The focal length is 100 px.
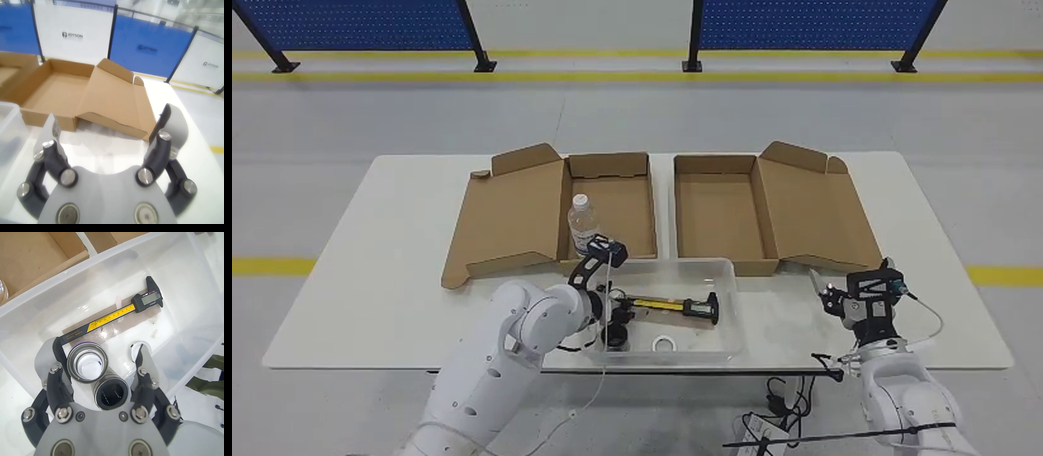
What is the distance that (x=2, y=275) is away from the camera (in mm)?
142

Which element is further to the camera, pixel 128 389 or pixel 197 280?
pixel 197 280

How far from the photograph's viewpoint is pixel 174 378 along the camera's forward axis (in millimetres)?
160

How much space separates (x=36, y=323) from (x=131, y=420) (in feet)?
0.637

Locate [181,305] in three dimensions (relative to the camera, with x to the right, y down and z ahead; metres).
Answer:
(0.180, -0.100, 0.265)

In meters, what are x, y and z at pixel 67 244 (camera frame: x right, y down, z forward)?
(-0.071, -0.159, 0.150)

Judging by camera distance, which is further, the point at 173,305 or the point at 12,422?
the point at 173,305

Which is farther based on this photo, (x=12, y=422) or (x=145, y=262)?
(x=145, y=262)

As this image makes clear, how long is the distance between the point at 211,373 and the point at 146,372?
2005mm

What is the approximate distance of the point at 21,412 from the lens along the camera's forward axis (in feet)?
0.532

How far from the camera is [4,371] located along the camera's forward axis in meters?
0.152

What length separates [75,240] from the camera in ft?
0.419

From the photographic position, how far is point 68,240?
5.46 inches

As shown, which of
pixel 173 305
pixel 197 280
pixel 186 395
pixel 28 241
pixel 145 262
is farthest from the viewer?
pixel 186 395

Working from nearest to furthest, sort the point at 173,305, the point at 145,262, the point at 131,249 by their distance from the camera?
1. the point at 131,249
2. the point at 145,262
3. the point at 173,305

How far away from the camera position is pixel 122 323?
0.214 meters

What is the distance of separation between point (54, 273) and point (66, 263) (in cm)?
1.9

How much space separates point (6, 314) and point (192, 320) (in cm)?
37.3

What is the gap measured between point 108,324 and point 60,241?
0.543 feet

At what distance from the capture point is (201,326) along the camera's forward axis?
9.04 inches

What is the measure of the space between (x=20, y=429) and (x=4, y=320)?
0.213m

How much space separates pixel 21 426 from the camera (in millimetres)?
162

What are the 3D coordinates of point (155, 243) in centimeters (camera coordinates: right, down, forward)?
(6.3, -14.6, 14.1)
